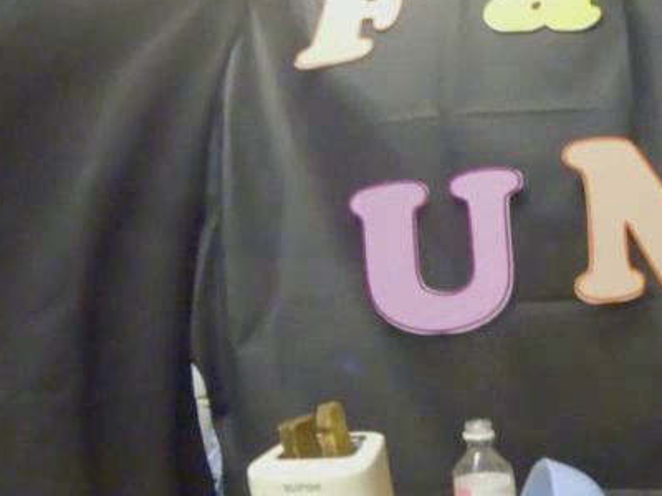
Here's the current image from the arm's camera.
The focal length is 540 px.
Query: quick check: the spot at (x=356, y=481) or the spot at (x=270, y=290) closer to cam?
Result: The spot at (x=356, y=481)
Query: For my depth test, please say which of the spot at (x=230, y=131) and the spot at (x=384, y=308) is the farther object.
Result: The spot at (x=230, y=131)
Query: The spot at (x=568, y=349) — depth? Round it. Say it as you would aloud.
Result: Seventy-nine centimetres
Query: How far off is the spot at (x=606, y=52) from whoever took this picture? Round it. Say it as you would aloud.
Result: Eighty-seven centimetres
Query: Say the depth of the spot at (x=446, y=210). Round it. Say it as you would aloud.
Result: Ninety-two centimetres
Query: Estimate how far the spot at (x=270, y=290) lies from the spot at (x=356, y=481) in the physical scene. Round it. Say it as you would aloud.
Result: Fifty-nine centimetres
